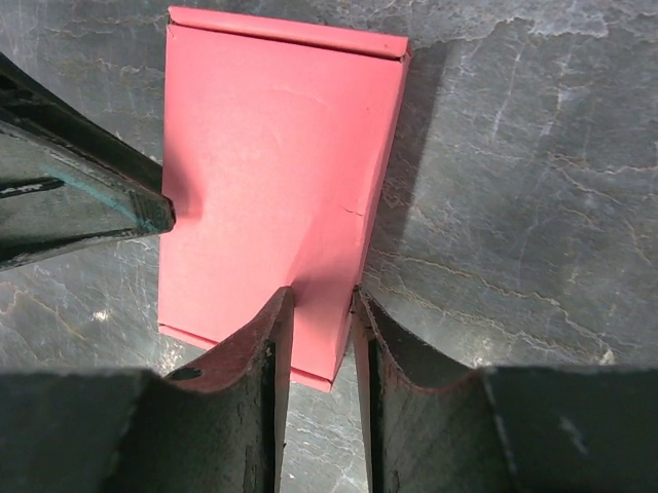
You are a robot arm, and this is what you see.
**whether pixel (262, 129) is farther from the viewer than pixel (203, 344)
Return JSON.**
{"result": false}

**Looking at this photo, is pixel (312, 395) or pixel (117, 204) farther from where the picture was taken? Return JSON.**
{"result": "pixel (312, 395)"}

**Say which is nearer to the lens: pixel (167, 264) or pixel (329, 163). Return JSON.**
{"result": "pixel (329, 163)"}

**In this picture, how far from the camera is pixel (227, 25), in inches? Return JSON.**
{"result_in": 5.0}

